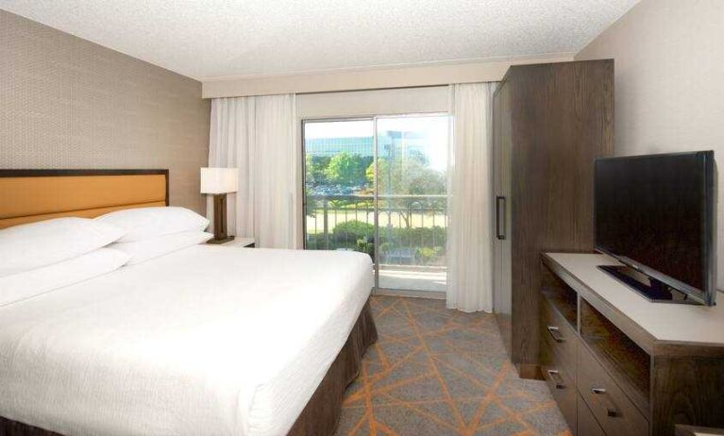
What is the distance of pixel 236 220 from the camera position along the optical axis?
4539 mm

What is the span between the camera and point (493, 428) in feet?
6.71

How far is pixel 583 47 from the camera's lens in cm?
332

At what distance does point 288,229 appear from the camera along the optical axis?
4.41 meters

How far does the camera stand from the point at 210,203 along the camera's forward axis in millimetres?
4492

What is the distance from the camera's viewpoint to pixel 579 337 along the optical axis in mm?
1864

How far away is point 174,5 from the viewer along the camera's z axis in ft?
8.04

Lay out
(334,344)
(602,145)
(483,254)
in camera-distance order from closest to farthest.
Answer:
(334,344) < (602,145) < (483,254)

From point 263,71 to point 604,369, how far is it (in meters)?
3.86

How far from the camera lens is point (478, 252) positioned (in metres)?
3.94

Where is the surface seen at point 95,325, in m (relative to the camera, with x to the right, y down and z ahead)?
(-1.11, 0.45, 1.58)

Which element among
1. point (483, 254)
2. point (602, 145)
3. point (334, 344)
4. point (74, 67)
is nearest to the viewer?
point (334, 344)

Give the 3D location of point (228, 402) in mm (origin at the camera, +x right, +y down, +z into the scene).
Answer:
(-423, 586, 1207)

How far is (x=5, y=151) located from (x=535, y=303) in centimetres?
365

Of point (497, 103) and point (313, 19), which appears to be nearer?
point (313, 19)

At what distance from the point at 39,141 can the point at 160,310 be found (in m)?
1.89

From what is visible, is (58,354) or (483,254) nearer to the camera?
(58,354)

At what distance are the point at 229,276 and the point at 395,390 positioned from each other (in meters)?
1.27

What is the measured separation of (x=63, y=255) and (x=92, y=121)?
1.42 m

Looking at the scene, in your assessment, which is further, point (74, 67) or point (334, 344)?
point (74, 67)

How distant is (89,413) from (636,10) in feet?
11.8

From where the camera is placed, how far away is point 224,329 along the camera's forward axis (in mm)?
1517

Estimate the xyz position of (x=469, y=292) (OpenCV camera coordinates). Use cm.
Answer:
(112, 77, 394)
